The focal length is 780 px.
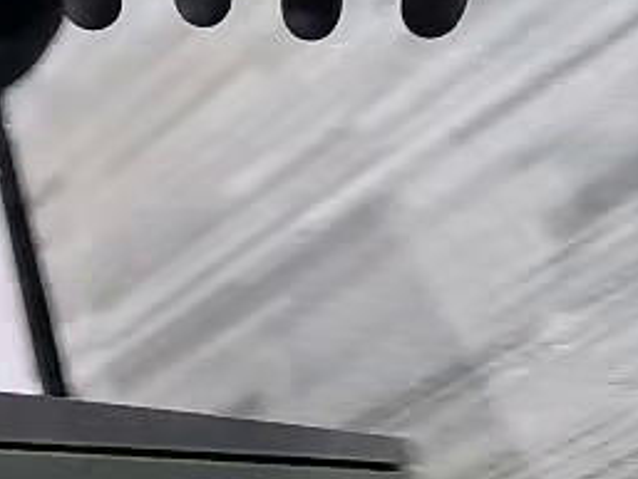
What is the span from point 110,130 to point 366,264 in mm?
425

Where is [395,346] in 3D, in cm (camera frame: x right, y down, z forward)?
(7.0, 9.8, 73.3)

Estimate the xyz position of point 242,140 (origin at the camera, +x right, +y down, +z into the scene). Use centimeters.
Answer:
(-8.8, -11.4, 88.2)

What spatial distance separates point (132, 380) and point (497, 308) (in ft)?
1.392

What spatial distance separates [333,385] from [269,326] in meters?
0.098

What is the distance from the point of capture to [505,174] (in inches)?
28.34

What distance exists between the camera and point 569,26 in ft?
2.363

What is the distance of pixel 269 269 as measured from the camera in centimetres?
82.5

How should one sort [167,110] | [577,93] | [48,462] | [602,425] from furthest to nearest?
[167,110] > [577,93] > [602,425] > [48,462]

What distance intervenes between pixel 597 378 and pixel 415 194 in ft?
0.752

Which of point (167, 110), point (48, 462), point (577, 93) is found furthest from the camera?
point (167, 110)

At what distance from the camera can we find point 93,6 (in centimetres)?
16.4

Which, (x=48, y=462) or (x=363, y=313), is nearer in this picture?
(x=48, y=462)

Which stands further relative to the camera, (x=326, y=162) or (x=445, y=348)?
(x=326, y=162)

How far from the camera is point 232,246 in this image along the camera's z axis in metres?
0.854

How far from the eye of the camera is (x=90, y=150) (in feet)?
3.302

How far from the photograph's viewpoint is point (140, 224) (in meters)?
0.931

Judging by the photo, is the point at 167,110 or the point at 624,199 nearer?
the point at 624,199

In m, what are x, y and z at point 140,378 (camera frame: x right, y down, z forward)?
(-0.203, 0.157, 0.879)

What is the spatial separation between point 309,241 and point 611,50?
1.086 feet

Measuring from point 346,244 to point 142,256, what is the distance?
0.272 m

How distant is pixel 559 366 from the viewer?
65.8 cm

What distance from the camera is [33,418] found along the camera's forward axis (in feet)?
0.805
